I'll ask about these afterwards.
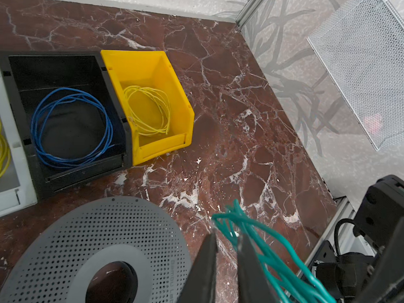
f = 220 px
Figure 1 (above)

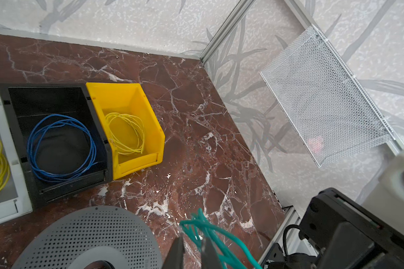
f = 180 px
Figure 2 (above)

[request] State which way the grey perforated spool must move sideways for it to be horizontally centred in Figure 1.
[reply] right
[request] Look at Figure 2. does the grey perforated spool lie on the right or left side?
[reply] left
